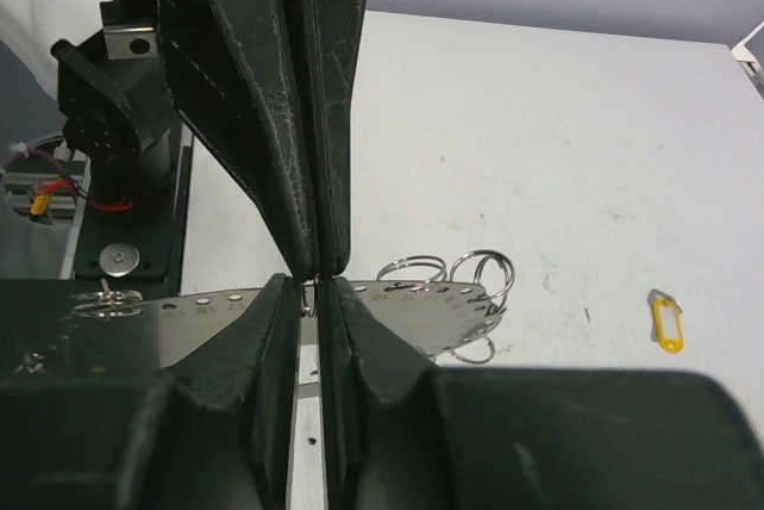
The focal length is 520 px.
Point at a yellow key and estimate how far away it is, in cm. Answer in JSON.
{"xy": [667, 322], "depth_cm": 45.3}
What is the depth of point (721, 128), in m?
0.610
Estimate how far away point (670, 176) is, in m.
0.552
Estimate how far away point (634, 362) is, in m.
0.434
